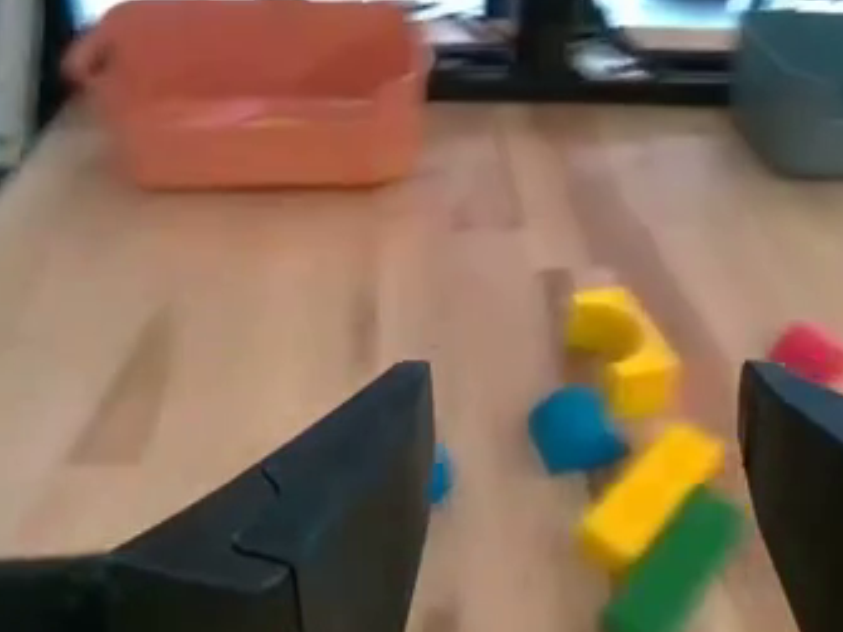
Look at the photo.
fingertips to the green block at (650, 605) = 20.9 cm.
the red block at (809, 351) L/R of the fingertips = Right.
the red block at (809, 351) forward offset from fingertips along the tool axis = 26.3 cm.
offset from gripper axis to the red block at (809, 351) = 13.1 cm right / 13.0 cm down.
